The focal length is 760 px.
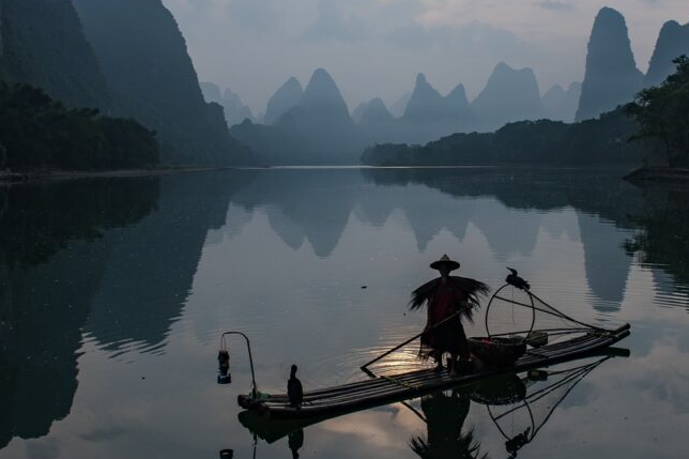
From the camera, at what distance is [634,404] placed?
12.0 meters

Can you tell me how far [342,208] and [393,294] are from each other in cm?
3431

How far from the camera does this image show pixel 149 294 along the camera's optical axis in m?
21.3

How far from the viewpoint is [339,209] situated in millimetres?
54146

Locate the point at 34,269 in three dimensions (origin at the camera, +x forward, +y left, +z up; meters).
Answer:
(25.20, 10.00, -1.27)

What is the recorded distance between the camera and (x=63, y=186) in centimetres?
7577

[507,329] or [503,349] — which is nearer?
[503,349]

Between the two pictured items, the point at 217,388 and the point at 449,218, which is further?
the point at 449,218

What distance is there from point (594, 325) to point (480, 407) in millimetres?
5936

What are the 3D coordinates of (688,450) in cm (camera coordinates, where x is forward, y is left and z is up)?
(1007, -466, -300)

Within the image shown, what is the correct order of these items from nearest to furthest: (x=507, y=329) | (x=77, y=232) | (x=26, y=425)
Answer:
(x=26, y=425)
(x=507, y=329)
(x=77, y=232)

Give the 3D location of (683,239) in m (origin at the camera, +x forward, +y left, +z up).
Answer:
(31.78, -14.53, -0.42)

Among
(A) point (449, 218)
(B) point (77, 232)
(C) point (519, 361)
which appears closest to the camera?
(C) point (519, 361)

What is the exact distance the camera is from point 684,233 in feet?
111

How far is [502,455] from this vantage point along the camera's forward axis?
403 inches

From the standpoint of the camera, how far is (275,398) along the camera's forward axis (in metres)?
11.4

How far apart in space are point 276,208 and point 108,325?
123 ft

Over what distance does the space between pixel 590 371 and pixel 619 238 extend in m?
20.5

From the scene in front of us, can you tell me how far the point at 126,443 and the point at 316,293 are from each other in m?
10.7

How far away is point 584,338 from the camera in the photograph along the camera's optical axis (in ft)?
50.4

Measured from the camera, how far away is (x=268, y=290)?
22.1m

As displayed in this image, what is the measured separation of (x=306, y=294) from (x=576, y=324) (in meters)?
7.52

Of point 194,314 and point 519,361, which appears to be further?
point 194,314
